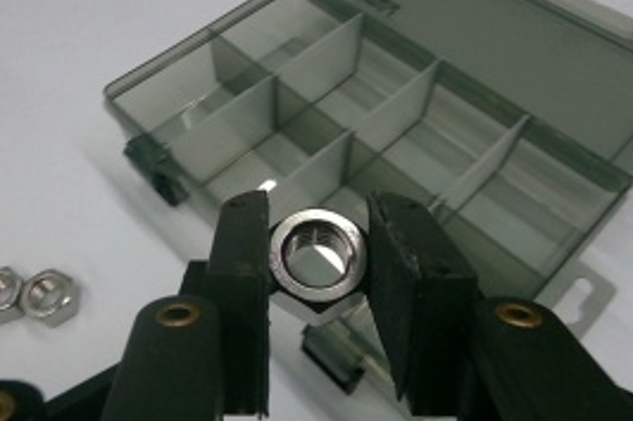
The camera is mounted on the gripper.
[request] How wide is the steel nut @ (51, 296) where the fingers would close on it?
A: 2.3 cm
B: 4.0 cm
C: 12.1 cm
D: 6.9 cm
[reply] A: 2.3 cm
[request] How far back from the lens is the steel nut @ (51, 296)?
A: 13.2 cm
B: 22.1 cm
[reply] B: 22.1 cm
